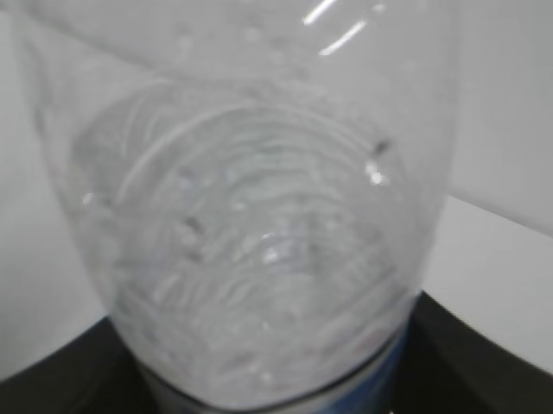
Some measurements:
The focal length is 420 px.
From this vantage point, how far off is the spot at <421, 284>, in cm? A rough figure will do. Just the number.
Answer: 39
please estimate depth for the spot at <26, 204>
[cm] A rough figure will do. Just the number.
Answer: 35
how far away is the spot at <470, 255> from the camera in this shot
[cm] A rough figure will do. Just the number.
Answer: 43
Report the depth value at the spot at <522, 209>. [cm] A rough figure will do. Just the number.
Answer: 48
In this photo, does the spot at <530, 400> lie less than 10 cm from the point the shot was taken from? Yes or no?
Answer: Yes.
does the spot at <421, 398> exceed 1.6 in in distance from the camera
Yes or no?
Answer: Yes.
